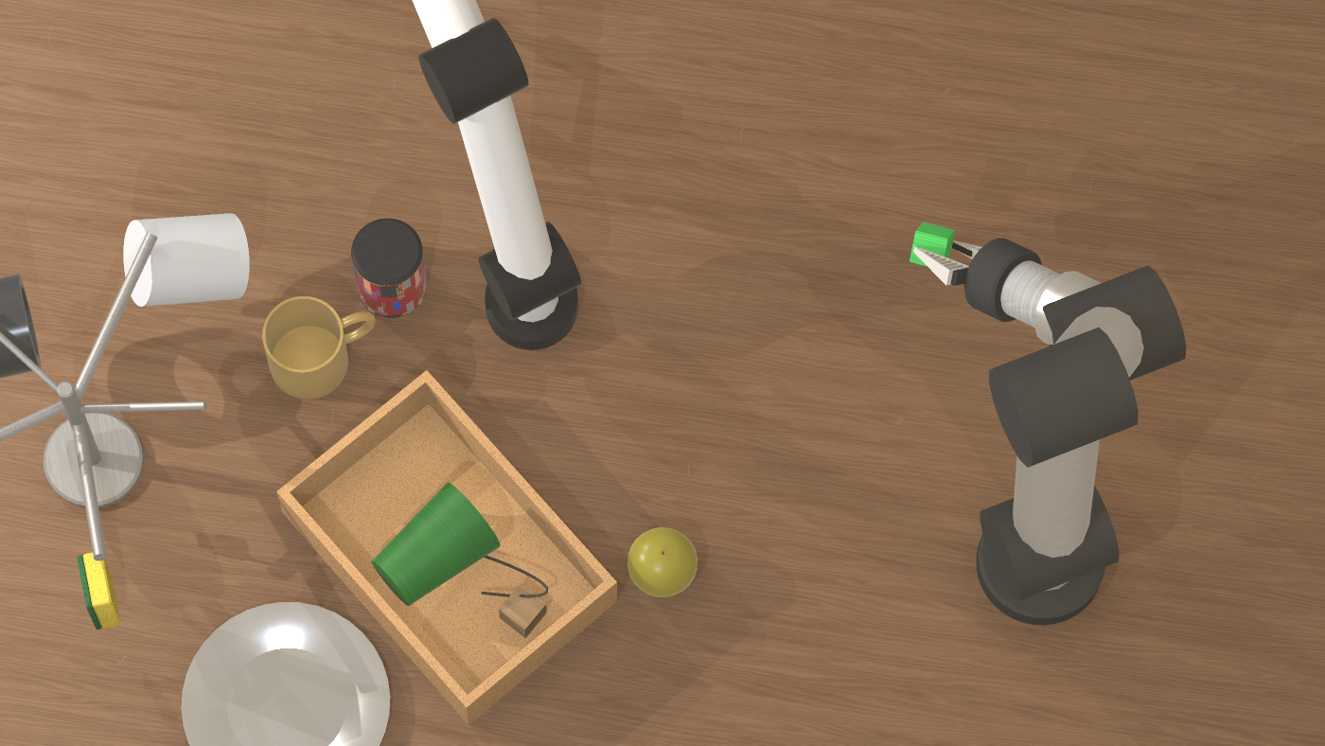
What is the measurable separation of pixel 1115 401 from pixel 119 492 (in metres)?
1.079

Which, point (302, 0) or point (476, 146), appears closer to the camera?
point (476, 146)

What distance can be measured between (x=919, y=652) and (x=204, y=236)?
846mm

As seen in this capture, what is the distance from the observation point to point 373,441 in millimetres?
4352

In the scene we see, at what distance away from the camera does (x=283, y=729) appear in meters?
4.275

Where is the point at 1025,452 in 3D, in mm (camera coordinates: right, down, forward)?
(341, 74, 3936)

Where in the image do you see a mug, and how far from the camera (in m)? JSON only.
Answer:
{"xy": [189, 259], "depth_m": 4.249}

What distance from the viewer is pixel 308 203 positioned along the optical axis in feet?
14.637

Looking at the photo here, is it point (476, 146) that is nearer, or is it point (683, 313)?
point (476, 146)

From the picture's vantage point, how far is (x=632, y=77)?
4511 millimetres

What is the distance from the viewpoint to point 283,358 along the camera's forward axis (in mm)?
4402

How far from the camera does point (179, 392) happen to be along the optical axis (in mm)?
4393

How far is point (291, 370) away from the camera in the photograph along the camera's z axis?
4.308 meters

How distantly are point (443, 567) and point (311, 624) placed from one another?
160 mm

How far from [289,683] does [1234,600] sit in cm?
97.8

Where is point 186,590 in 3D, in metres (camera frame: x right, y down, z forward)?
(-0.490, 0.224, 4.325)

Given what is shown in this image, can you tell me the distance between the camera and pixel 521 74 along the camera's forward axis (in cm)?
401.9

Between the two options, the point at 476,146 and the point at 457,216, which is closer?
the point at 476,146
